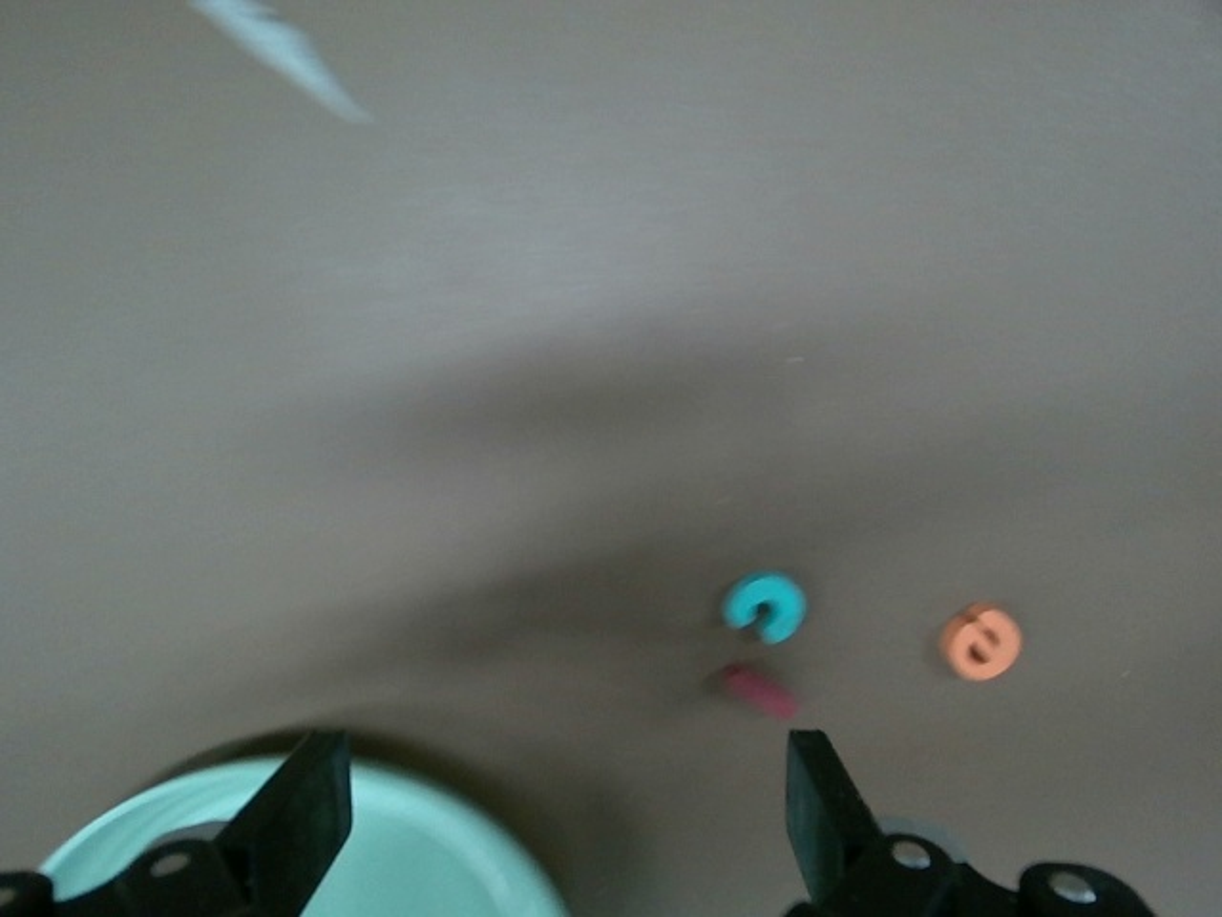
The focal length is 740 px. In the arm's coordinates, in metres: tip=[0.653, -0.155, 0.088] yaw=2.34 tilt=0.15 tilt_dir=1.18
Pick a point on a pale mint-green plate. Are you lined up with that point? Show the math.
Pale mint-green plate: at (426, 854)
Spot straight below the gripper: (570, 585)
Offset right in the image ≈ -0.054 m
Offset up in the image ≈ -0.096 m
Image right, in the arm's axes = (cos(yaw), sin(yaw)) = (cos(2.34), sin(2.34)) = (-0.696, 0.718)
Image up, in the arm's axes = (-sin(yaw), cos(yaw)) = (-0.718, -0.696)
Move = offset right × image right + offset up × image up = -0.054 × (-0.696, 0.718) + (-0.096) × (-0.718, -0.696) = (0.107, 0.028) m
New position = tip + move = (0.653, -0.155) + (0.107, 0.028) = (0.760, -0.127) m
Distance to move = √(0.107² + 0.028²) = 0.111 m
Lined up (within 0.02 m)? 0.111 ≥ 0.02, so no
